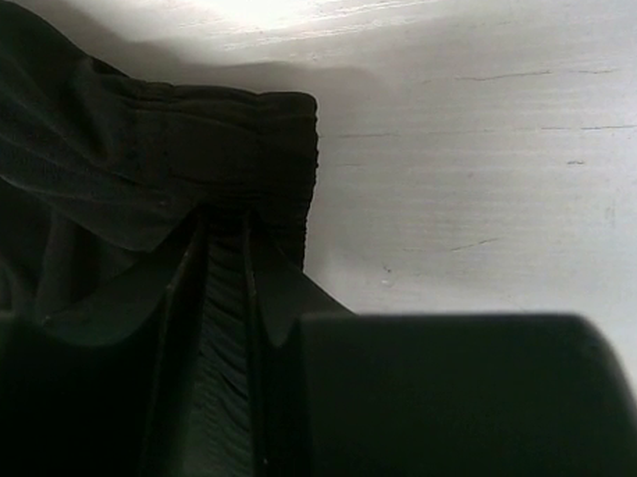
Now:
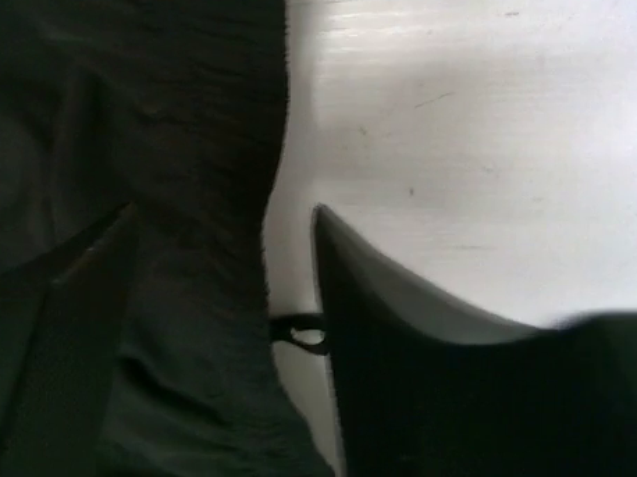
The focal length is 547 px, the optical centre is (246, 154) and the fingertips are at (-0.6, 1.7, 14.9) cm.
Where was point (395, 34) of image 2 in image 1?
[428, 173]
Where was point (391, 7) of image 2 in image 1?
[423, 146]
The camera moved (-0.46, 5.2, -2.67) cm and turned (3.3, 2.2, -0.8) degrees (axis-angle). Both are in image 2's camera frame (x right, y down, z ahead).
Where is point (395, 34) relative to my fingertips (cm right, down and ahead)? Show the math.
Same point in image 1: (428, 173)
Lens distortion: small
Corrected for the turn = (428, 173) rotated by (-3.3, -2.2, 0.8) degrees = (405, 207)
Disparity in y = 207 − 34 = 173 px
Pixels from centre = 207 − 154 = 53 px
Depth = (focal length × move down − pixels from centre × move ahead) / disparity = (547 × 5.2 − 53 × (-2.67)) / 173 = (2844.4 − (-141.51)) / 173 = 2985.91 / 173 = 17.3 cm
Right of the camera = (x − centre x) × depth / focal length = (395 − 246) × 17.3 / 547 = 4.7 cm
Down from the camera = (y − centre y) × depth / focal length = (34 − 154) × 17.3 / 547 = -3.8 cm
From the fingertips = (right, down, depth) − fingertips = (4.7, -3.8, 17.3) − (-0.6, 1.7, 14.9) = (5.3, -5.5, 2.4) cm
Would closing now pinch that exact spot? no
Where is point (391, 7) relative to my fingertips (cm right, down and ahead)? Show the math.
Same point in image 1: (423, 146)
Lens distortion: small
Corrected for the turn = (423, 146) rotated by (-3.3, -2.2, 0.8) degrees = (400, 180)
Disparity in y = 180 − 7 = 173 px
Pixels from centre = 180 − 154 = 26 px
Depth = (focal length × move down − pixels from centre × move ahead) / disparity = (547 × 5.2 − 26 × (-2.67)) / 173 = (2844.4 − (-69.42)) / 173 = 2913.82 / 173 = 16.8 cm
Right of the camera = (x − centre x) × depth / focal length = (391 − 246) × 16.8 / 547 = 4.5 cm
Down from the camera = (y − centre y) × depth / focal length = (7 − 154) × 16.8 / 547 = -4.5 cm
From the fingertips = (right, down, depth) − fingertips = (4.5, -4.5, 16.8) − (-0.6, 1.7, 14.9) = (5.1, -6.2, 1.9) cm
Would closing now pinch that exact spot? no
